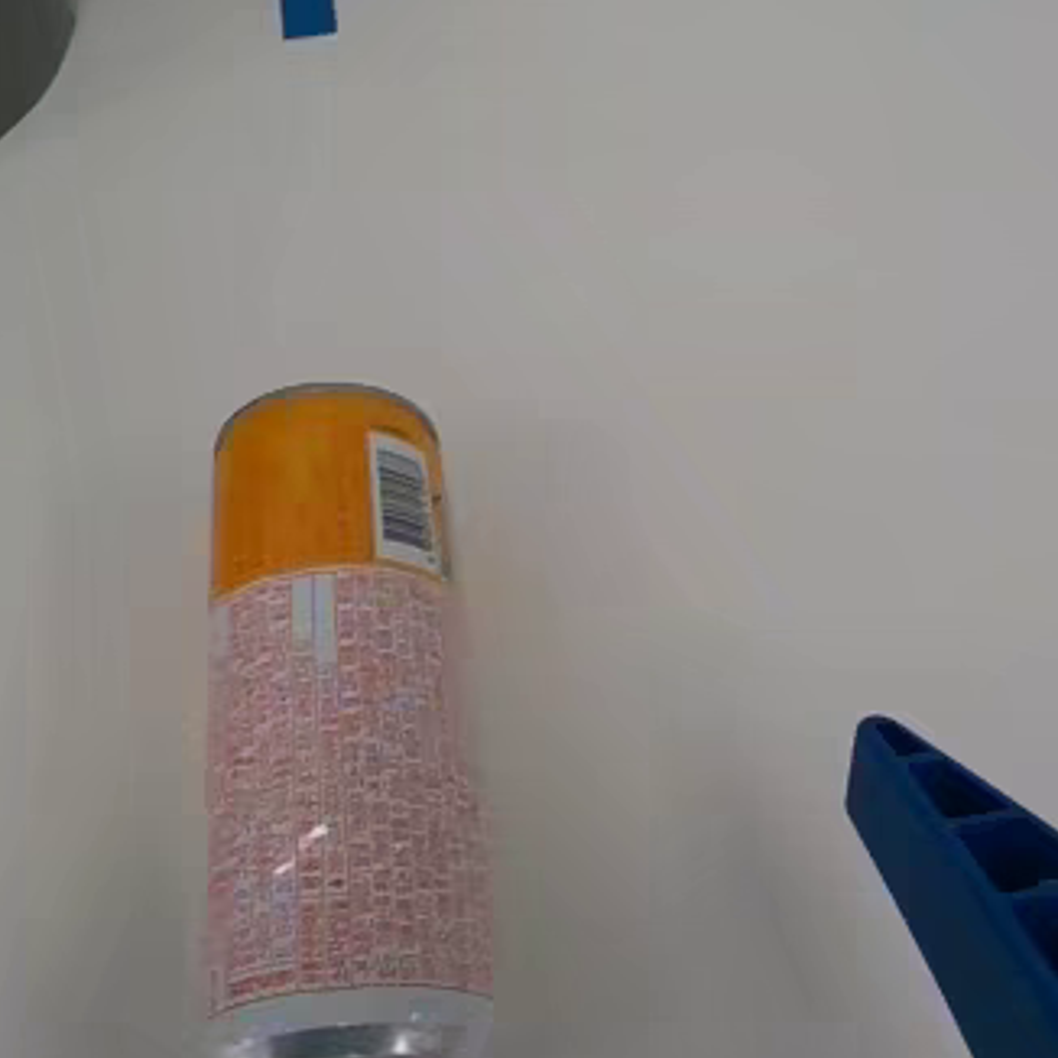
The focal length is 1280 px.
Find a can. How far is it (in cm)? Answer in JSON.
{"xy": [348, 894], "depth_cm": 21.4}
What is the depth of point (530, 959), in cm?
25.1
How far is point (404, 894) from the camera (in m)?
0.214
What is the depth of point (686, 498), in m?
0.311
